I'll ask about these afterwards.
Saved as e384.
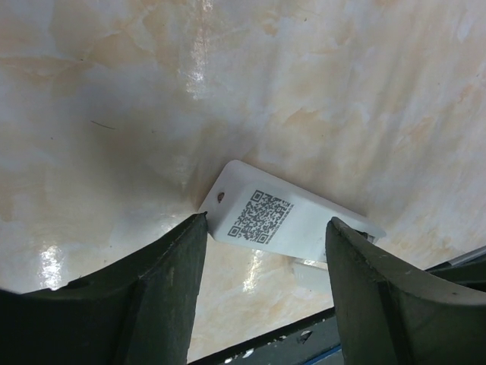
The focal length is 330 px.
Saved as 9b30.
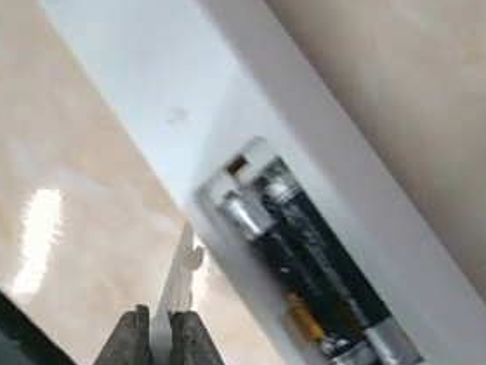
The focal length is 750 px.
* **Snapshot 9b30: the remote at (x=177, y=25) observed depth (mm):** 143
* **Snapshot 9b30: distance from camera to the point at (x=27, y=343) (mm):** 244
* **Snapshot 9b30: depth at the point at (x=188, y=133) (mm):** 148
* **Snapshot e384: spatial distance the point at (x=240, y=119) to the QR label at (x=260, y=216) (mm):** 46
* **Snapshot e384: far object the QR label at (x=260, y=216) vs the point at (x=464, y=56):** point at (x=464, y=56)
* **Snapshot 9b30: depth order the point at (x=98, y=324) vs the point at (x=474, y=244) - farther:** point at (x=98, y=324)
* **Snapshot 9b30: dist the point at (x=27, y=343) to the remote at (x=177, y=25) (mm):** 144
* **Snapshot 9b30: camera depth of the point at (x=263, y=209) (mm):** 145
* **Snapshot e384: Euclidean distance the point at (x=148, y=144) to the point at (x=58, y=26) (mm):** 49
